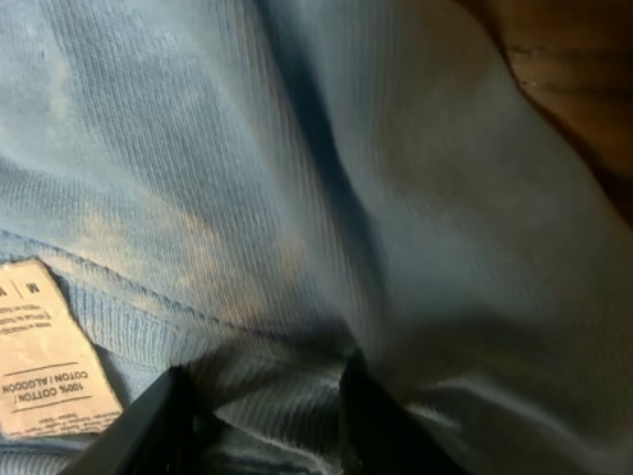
Distance from the claw tips to the small white tag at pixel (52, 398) is estimated at 4.8 centimetres.
Distance from the claw tips to the blue fabric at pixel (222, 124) is estimated at 5.2 centimetres.
